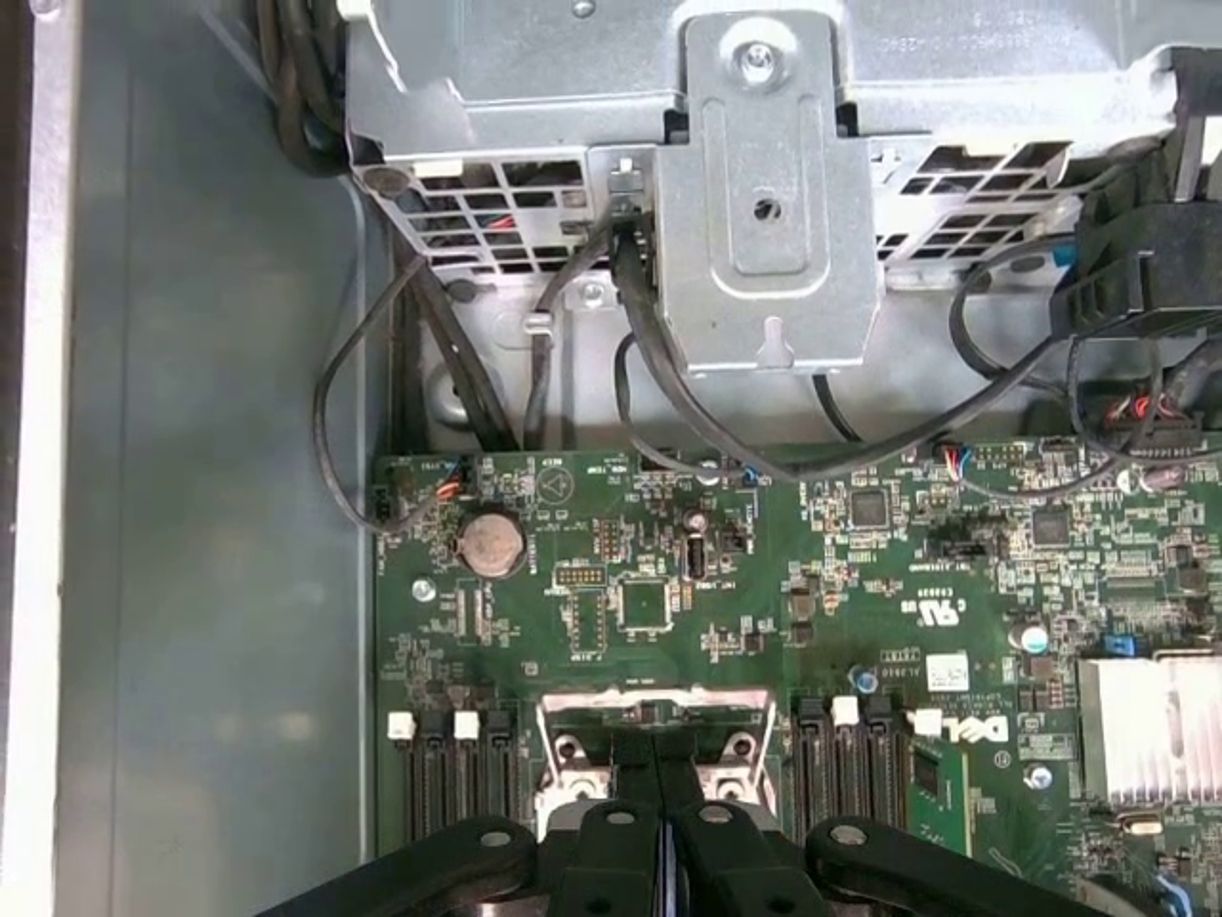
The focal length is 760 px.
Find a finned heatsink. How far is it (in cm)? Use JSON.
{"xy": [1150, 721], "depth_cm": 22.8}
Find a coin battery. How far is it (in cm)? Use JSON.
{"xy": [493, 543], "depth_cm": 24.3}
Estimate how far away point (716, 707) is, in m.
0.24
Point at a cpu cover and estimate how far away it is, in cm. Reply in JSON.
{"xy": [659, 700], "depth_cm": 24.3}
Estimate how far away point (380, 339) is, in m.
0.26
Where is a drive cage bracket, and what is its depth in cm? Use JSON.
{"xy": [764, 191], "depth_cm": 17.1}
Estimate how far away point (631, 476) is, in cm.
24.9
